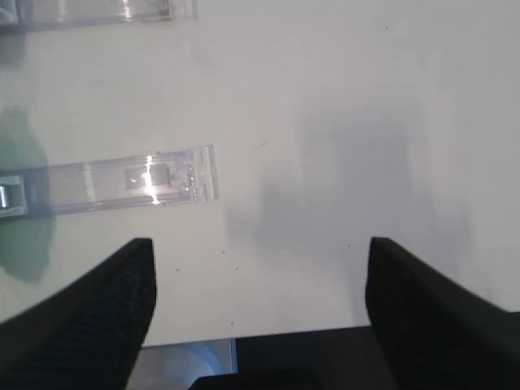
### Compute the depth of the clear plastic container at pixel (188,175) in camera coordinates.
The scene depth at the clear plastic container at pixel (188,175) is 275 mm.

